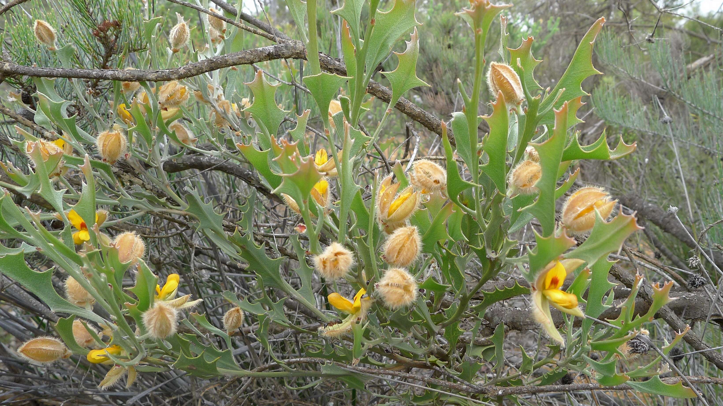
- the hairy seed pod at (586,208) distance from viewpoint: 17.5 cm
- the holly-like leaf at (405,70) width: 1.5 cm
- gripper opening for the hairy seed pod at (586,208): 1.1 cm
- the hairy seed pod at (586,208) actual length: 1.5 cm
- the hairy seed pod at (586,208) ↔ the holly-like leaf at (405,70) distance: 6.8 cm
